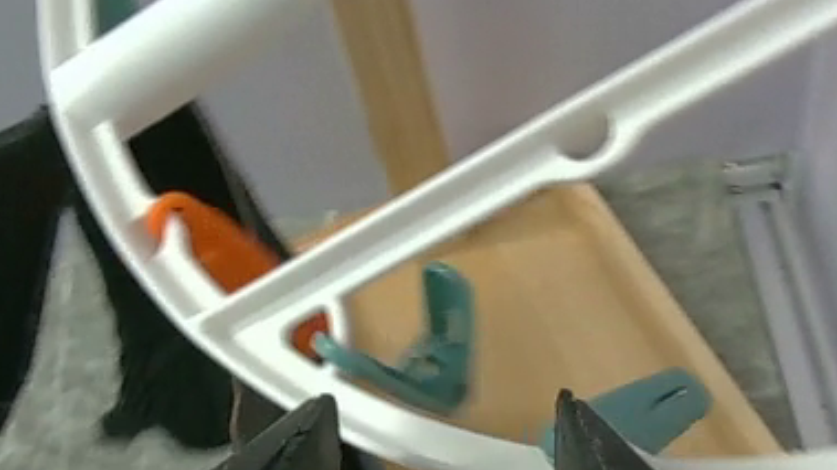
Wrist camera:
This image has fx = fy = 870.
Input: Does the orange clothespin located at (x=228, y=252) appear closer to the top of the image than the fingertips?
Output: Yes
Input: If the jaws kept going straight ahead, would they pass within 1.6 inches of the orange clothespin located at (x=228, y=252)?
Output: No
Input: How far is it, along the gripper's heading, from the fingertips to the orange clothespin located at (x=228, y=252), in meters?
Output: 0.061
